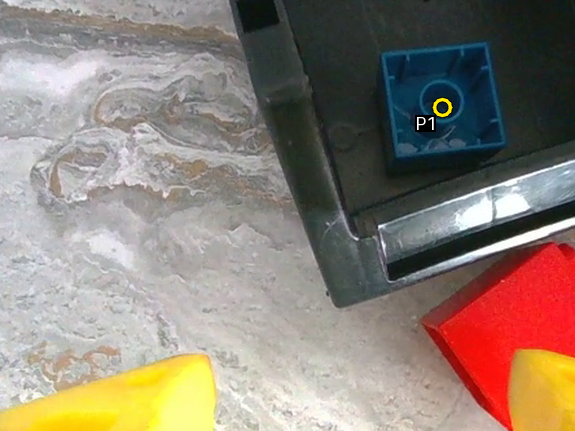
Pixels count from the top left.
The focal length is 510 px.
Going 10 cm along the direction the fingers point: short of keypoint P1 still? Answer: No.
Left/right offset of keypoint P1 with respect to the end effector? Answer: Right by 2.6 cm.
